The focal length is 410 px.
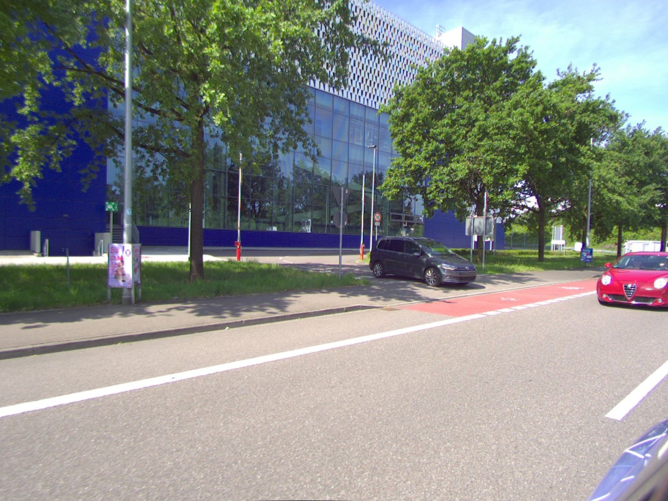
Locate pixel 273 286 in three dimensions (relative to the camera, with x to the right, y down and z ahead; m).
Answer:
(-1.71, 0.96, 11.62)

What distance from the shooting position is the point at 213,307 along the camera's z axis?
8.56 m

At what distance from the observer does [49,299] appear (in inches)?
313

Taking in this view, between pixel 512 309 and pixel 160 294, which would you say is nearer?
pixel 160 294

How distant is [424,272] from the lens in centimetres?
1501

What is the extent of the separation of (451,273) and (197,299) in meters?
8.64

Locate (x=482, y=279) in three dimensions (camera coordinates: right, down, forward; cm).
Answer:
(597, 113, 1732)

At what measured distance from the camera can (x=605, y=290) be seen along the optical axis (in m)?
11.5

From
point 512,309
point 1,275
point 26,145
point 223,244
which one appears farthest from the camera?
point 223,244

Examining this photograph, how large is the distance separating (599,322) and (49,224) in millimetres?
25317

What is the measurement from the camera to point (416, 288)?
13614 millimetres

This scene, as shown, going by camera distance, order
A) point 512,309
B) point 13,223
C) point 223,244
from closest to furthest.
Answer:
1. point 512,309
2. point 13,223
3. point 223,244

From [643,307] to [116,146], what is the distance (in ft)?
55.7

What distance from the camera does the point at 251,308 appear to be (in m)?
8.66

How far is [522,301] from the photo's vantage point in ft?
39.2

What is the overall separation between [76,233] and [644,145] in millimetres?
45381

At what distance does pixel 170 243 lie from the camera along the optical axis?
34.0 meters

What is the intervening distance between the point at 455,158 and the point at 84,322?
2182cm

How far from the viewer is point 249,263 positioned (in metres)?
20.1

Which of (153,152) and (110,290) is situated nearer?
(110,290)

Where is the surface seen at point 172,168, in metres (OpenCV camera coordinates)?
(-5.81, -2.86, 14.53)

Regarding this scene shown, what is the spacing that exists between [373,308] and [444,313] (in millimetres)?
1609

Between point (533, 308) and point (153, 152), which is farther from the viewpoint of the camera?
point (153, 152)
